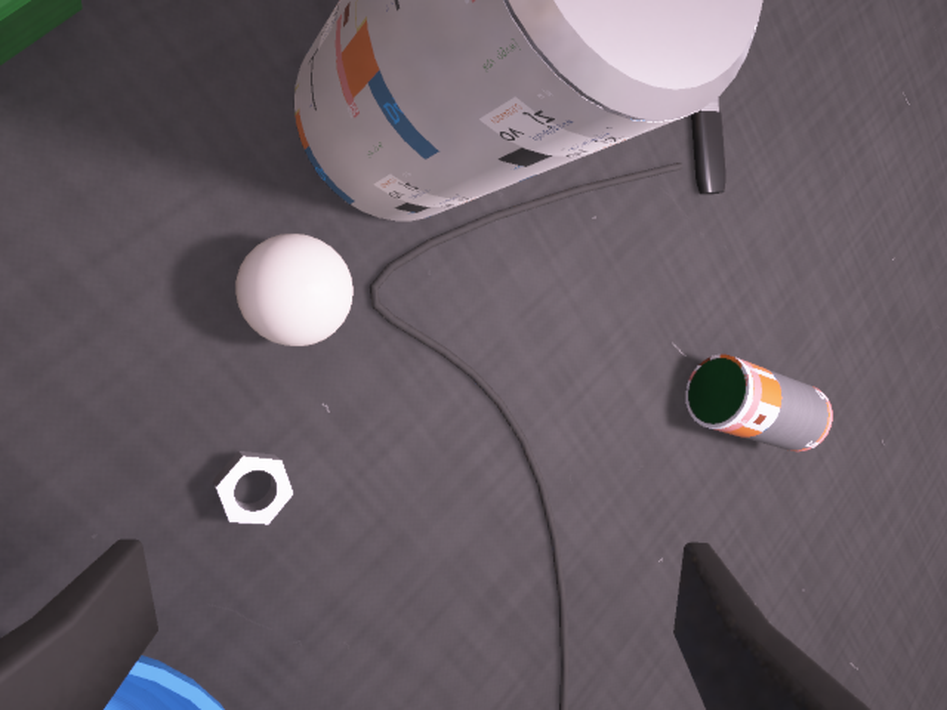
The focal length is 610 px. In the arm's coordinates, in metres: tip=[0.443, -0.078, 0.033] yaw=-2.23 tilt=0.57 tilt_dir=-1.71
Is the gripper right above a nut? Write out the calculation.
Nut: pixel (265, 503)
Where the gripper would land: (282, 468)
Gap right in the image ≈ -0.004 m
Gap up in the image ≈ -0.011 m
Image right, in the arm's axes = (cos(yaw), sin(yaw)) = (cos(-2.23), sin(-2.23)) = (-0.612, -0.790)
Image up, in the arm's axes = (-sin(yaw), cos(yaw)) = (0.790, -0.612)
Move = gap right * image right + gap up * image up = -0.004 * (-0.612, -0.790) + (-0.011) * (0.790, -0.612) = (-0.006, 0.010) m
Goal = tip + move = (0.443, -0.078) + (-0.006, 0.010) = (0.437, -0.068) m
Length of the move = sqrt((-0.006)^2 + 0.010^2) = 0.012 m
Lined up (within 0.02 m)? 0.012 < 0.02, so yes
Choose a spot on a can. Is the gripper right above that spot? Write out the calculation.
Can: pixel (499, 89)
Where the gripper would land: (282, 468)
Gap right in the image ≈ 0.019 m
Gap up in the image ≈ 0.085 m
Image right, in the arm's axes = (cos(yaw), sin(yaw)) = (cos(-2.23), sin(-2.23)) = (-0.612, -0.790)
Image up, in the arm's axes = (-sin(yaw), cos(yaw)) = (0.790, -0.612)
Move = gap right * image right + gap up * image up = 0.019 * (-0.612, -0.790) + 0.085 * (0.790, -0.612) = (0.056, -0.067) m
Goal = tip + move = (0.443, -0.078) + (0.056, -0.067) = (0.499, -0.145) m
Length of the move = sqrt(0.056^2 + (-0.067)^2) = 0.087 m
Lined up (within 0.02 m)? 0.087 >= 0.02, so no
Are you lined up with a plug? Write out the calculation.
Plug: pixel (709, 150)
Where the gripper would land: (282, 468)
Gap right in the image ≈ 0.188 m
Gap up in the image ≈ 0.123 m
Image right, in the arm's axes = (cos(yaw), sin(yaw)) = (cos(-2.23), sin(-2.23)) = (-0.612, -0.790)
Image up, in the arm's axes = (-sin(yaw), cos(yaw)) = (0.790, -0.612)
Move = gap right * image right + gap up * image up = 0.188 * (-0.612, -0.790) + 0.123 * (0.790, -0.612) = (-0.018, -0.224) m
Goal = tip + move = (0.443, -0.078) + (-0.018, -0.224) = (0.425, -0.302) m
Length of the move = sqrt((-0.018)^2 + (-0.224)^2) = 0.225 m
Lined up (within 0.02 m)? 0.225 >= 0.02, so no
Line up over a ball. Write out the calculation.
Ball: pixel (293, 290)
Where the gripper would land: (282, 468)
Gap right in the image ≈ -0.001 m
Gap up in the image ≈ 0.052 m
Image right, in the arm's axes = (cos(yaw), sin(yaw)) = (cos(-2.23), sin(-2.23)) = (-0.612, -0.790)
Image up, in the arm's axes = (-sin(yaw), cos(yaw)) = (0.790, -0.612)
Move = gap right * image right + gap up * image up = -0.001 * (-0.612, -0.790) + 0.052 * (0.790, -0.612) = (0.042, -0.031) m
Goal = tip + move = (0.443, -0.078) + (0.042, -0.031) = (0.485, -0.109) m
Length of the move = sqrt(0.042^2 + (-0.031)^2) = 0.052 m
Lined up already (within 0.02 m)? 0.052 >= 0.02, so no
